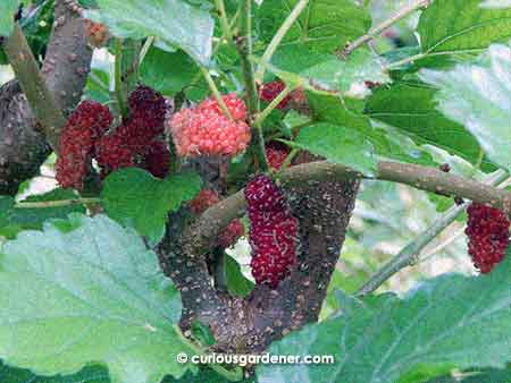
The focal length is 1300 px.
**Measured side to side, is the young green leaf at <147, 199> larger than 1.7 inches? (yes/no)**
No.

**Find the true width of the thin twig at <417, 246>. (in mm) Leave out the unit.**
4

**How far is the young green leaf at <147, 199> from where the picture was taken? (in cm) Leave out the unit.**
38.7

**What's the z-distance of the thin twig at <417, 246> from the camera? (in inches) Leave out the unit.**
17.4

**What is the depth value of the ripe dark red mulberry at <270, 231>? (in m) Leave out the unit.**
0.356

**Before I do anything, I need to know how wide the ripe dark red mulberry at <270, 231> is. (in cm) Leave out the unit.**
1.3

